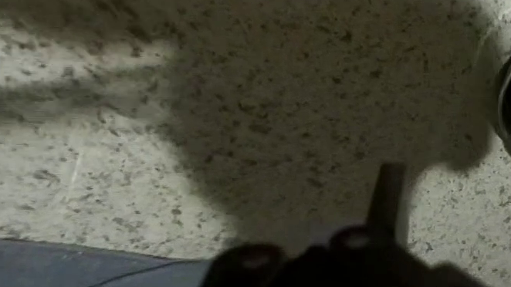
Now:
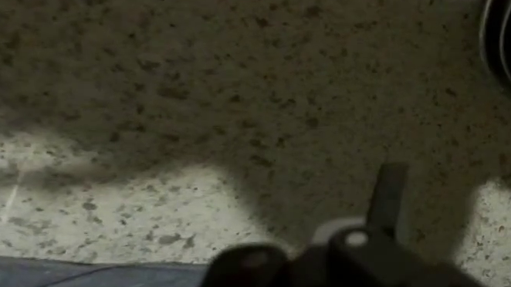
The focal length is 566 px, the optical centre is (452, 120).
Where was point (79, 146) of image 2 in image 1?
[180, 165]
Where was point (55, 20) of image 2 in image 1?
[186, 73]
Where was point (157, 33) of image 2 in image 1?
[258, 85]
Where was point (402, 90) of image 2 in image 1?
[432, 134]
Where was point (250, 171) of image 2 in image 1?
[305, 190]
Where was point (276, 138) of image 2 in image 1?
[330, 166]
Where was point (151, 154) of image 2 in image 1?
[233, 174]
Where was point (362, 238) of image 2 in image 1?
on the gripper
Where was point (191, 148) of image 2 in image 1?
[264, 170]
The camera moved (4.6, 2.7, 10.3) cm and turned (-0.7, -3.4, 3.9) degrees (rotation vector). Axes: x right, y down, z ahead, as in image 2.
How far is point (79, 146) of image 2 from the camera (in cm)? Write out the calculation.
In image 1: (180, 165)
Lens distortion: small
Corrected for the turn = (180, 165) rotated by (0.7, 3.4, -3.9) degrees = (224, 174)
Parallax in x = 224 − 79 = 145 px
Pixels from centre = 224 − 452 = -228 px
Depth = (focal length × move right − pixels from centre × move ahead) / parallax = (566 × 4.6 − (-228) × 10.3) / 145 = (2603.6 − (-2348.4)) / 145 = 4952 / 145 = 34.2 cm
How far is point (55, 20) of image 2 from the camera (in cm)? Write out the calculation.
In image 1: (186, 73)
Lens distortion: small
Corrected for the turn = (186, 73) rotated by (0.7, 3.4, -3.9) degrees = (223, 84)
Parallax in x = 223 − 55 = 168 px
Pixels from centre = 223 − 452 = -229 px
Depth = (focal length × move right − pixels from centre × move ahead) / parallax = (566 × 4.6 − (-229) × 10.3) / 168 = (2603.6 − (-2358.7)) / 168 = 4962.3 / 168 = 29.5 cm
